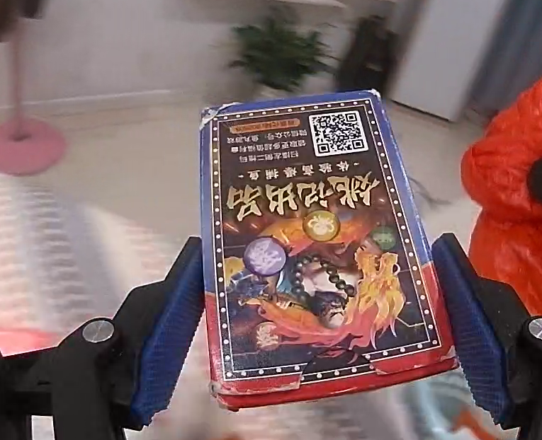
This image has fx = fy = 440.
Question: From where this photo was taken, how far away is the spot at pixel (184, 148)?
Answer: 5.8 ft

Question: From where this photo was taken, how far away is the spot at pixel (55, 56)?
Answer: 5.0 ft

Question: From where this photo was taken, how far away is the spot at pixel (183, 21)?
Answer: 5.7 ft

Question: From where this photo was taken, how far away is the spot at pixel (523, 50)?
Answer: 7.3 ft

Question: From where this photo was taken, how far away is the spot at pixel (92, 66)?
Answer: 5.4 ft

